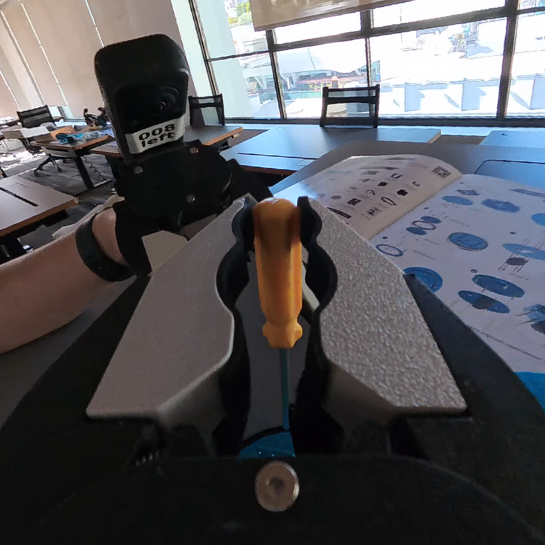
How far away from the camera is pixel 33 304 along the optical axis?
0.335 metres

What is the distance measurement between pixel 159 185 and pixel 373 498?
22.1cm

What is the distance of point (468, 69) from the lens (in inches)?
115.23

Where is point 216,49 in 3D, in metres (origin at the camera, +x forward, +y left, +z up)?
(4.543, 0.749, 2.996)

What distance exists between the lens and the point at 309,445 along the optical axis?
22.2 cm

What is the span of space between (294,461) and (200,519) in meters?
0.014

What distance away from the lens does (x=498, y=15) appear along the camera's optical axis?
2.568 m

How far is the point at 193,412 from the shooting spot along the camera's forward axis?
0.070m

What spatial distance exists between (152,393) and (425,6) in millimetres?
3844

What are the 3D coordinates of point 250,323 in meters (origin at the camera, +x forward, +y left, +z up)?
(0.329, 0.020, -0.043)

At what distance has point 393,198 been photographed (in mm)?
442

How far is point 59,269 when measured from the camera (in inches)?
12.76

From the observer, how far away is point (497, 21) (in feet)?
8.577

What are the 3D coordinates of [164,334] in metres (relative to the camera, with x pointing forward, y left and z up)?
(0.081, 0.023, -0.013)

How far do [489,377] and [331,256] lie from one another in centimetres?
4.6

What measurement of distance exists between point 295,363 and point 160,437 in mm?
223

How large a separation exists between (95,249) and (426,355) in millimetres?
292

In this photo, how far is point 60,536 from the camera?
0.165 feet
